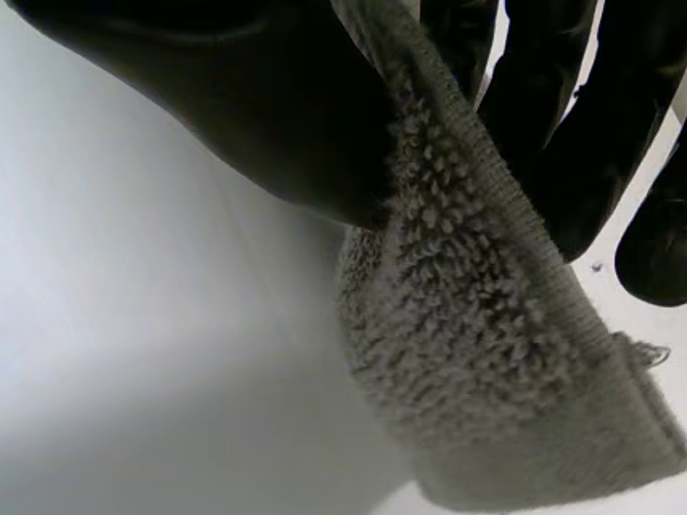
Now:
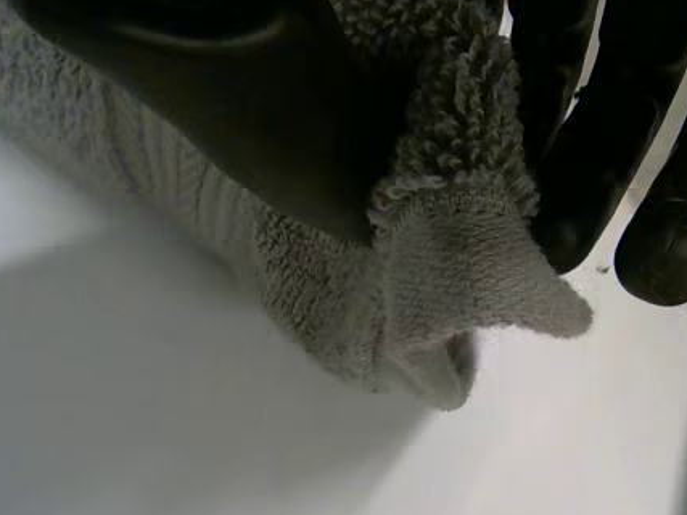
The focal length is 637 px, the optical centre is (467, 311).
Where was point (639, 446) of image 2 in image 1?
out of view
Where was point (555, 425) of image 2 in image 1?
out of view
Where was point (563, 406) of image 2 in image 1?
out of view
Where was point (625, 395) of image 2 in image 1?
out of view
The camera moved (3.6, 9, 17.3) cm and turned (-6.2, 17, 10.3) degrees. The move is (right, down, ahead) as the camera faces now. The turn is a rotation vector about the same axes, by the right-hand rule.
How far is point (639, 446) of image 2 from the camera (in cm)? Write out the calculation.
In image 1: out of view, so can't triangulate
Depth by eye ~ 38.1 cm
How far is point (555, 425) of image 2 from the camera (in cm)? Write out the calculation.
In image 1: out of view, so can't triangulate
Depth by eye ~ 30.9 cm
